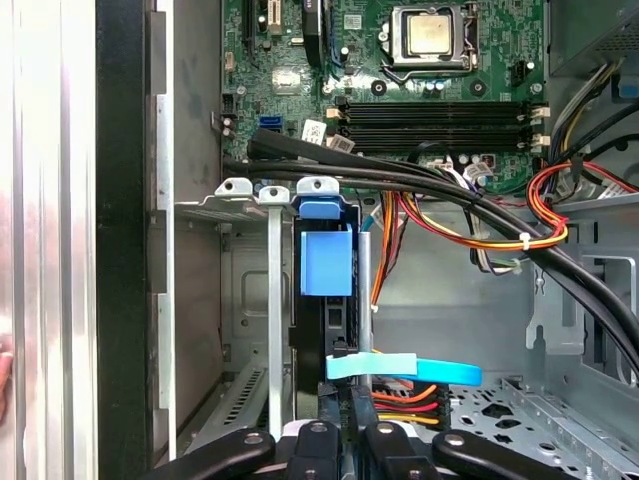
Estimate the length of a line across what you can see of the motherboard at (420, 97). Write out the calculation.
Real size ≈ 24.3 cm
Edge pixels: (223, 97), (544, 97)
Size in pixels = 544 - 223 = 321 px
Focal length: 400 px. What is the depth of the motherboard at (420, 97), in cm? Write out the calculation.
Depth = focal length · real size / size in pixels = 400 · 24.3 / 321 = 30.3 cm
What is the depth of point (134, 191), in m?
0.143
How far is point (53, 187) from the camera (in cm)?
32.1
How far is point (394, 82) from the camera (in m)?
0.297
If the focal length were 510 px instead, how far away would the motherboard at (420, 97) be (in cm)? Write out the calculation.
Depth = focal length · real size / size in pixels = 510 · 24.3 / 321 = 38.6 cm
